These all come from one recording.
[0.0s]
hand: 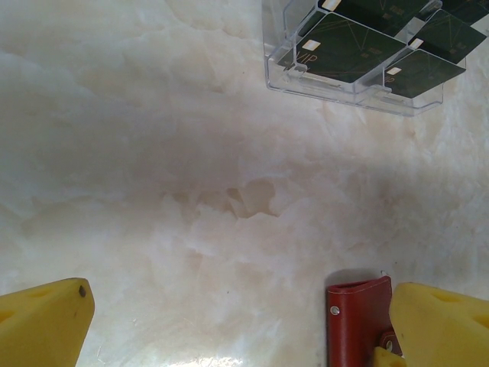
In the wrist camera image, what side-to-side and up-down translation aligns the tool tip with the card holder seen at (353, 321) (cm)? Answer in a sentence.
The offset is 8.4 cm right and 11.7 cm down.
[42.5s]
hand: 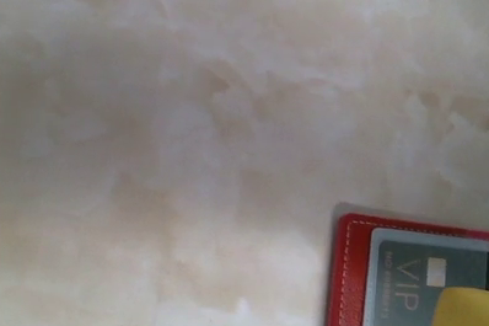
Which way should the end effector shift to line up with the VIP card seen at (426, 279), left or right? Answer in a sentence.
For the VIP card seen at (426, 279), it's right.
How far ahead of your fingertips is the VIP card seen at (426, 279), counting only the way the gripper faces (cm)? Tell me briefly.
Still 7.7 cm.
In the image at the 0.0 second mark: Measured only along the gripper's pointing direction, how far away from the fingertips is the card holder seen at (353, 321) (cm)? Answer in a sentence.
The card holder seen at (353, 321) is 8.7 cm ahead.
